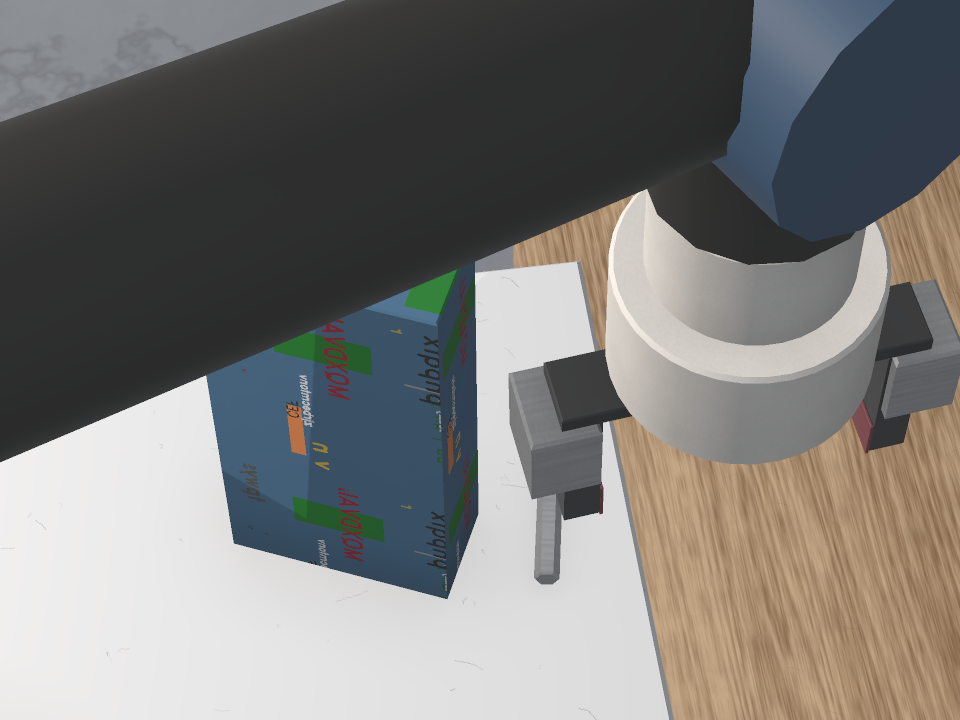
How far from the camera would you say the box at pixel (360, 439) is?
A. 44.2 cm B. 87.2 cm
Answer: B.
Point (295, 267) and point (512, 665): which is further from the camera?
A. point (512, 665) B. point (295, 267)
Answer: A.
Say which is nearer to the lens: point (732, 74) or point (331, 0).
A. point (732, 74) B. point (331, 0)
Answer: A.
Tell me how far into the scene point (194, 395) sits, measured from the camera.
A. 100.1 cm B. 61.5 cm
Answer: A.
